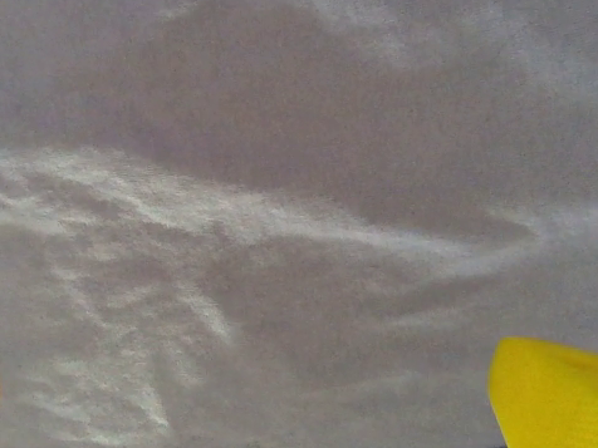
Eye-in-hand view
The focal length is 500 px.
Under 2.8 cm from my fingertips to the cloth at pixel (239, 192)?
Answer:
No
